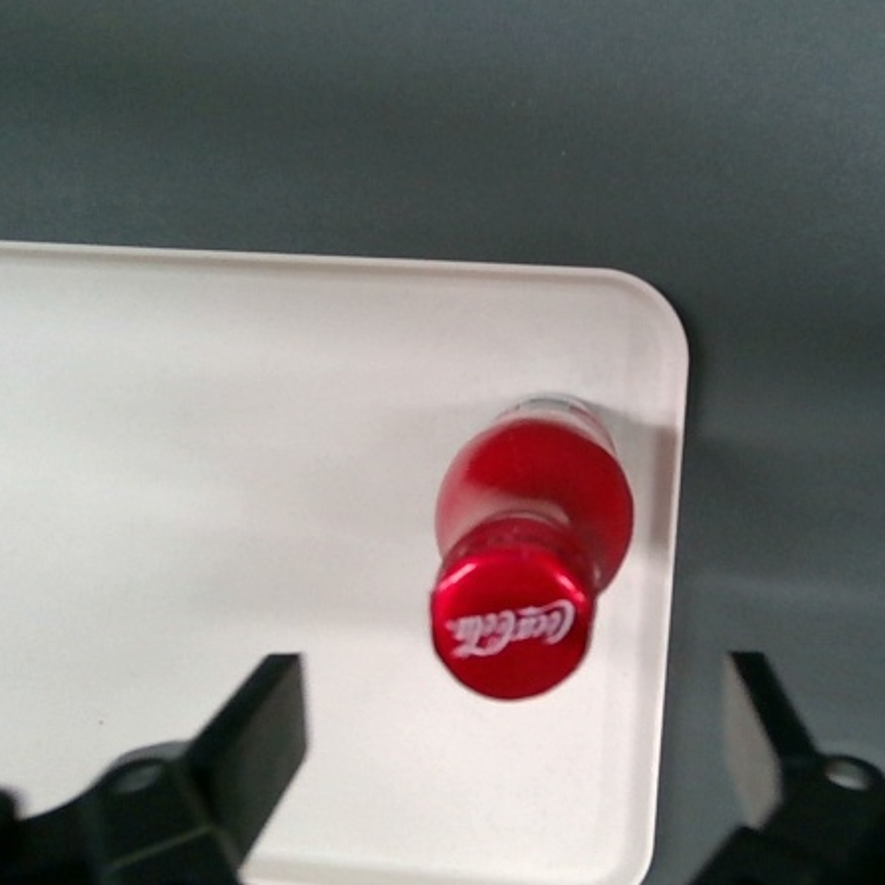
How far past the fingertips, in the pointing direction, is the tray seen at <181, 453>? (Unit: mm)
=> 164 millimetres
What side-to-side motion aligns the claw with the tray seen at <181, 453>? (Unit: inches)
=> left: 5.8 inches
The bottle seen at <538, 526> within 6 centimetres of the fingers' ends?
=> yes
